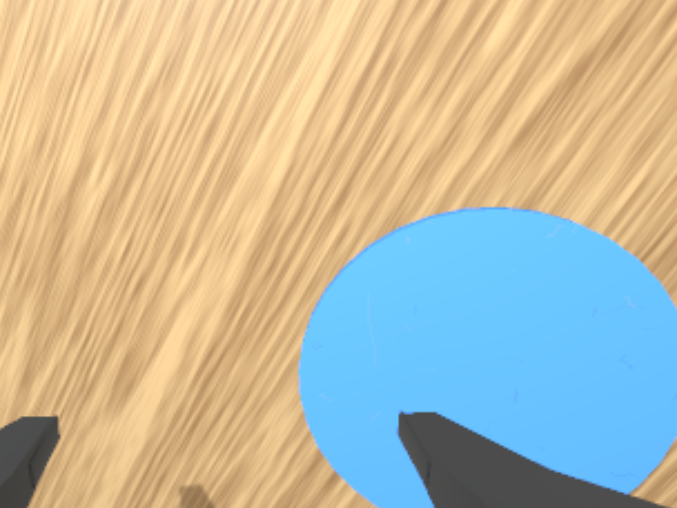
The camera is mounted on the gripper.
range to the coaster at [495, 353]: 16 cm
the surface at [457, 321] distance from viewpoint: 16 cm
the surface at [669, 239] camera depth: 16 cm
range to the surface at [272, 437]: 17 cm
